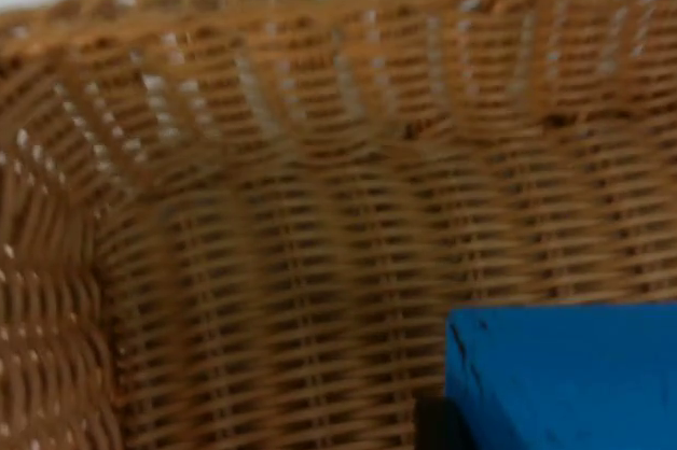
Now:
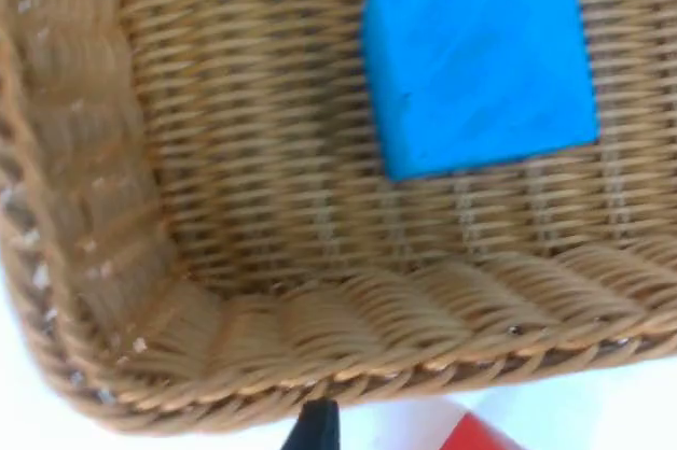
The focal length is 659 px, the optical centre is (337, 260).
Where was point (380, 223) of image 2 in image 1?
out of view
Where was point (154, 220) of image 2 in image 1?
out of view
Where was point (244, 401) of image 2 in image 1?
out of view
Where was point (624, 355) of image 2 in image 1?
out of view
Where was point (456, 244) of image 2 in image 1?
out of view
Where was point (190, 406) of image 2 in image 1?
out of view
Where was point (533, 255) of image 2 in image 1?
out of view
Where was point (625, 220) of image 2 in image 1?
out of view
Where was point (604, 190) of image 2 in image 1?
out of view
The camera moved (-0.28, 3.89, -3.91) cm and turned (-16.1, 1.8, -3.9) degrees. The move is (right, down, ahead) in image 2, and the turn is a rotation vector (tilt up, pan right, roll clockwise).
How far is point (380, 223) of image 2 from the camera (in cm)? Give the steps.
Same point in image 1: out of view, so can't triangulate
Depth by eye ≈ 22.6 cm
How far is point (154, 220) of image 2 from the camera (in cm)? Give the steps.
Same point in image 1: out of view, so can't triangulate
Depth by eye ≈ 21.9 cm
